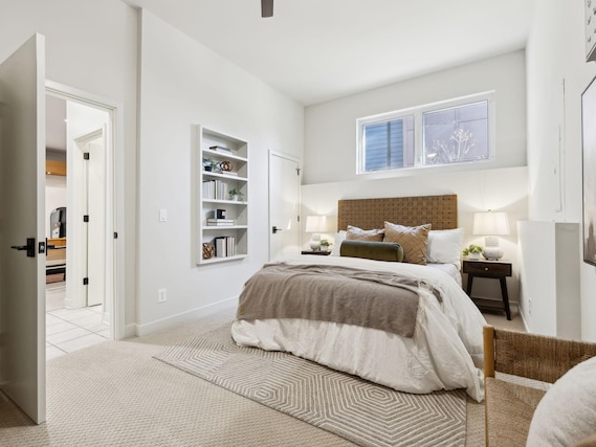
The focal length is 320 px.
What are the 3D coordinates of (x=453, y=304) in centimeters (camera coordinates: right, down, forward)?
(111, 58, 224)

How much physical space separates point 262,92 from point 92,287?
11.2ft

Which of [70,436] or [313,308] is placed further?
[313,308]

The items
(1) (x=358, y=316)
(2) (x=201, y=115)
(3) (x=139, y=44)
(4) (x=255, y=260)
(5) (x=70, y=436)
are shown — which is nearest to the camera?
(5) (x=70, y=436)

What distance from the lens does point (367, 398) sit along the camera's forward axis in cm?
185

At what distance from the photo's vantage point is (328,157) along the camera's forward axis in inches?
204

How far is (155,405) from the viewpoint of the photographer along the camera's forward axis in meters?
1.83

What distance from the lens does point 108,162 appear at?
9.36 ft

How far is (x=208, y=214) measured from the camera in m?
3.83

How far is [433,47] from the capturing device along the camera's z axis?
3.58 m

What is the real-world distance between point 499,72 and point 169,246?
14.2ft

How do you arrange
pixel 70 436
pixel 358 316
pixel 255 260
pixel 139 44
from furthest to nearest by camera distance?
pixel 255 260 > pixel 139 44 > pixel 358 316 > pixel 70 436

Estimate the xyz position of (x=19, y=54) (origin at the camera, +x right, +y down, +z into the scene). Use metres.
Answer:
(-1.54, -0.93, 1.77)

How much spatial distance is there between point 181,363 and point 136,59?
2748mm

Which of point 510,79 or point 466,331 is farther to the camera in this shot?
point 510,79

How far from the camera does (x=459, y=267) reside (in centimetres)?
355

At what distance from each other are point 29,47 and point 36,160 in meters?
0.60

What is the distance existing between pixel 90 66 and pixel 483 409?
3.73 metres

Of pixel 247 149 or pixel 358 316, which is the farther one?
pixel 247 149

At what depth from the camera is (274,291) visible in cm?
261

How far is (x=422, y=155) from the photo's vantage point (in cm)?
435

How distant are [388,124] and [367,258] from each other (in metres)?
2.36

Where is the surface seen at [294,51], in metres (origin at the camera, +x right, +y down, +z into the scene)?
(-0.04, -2.02, 3.72)
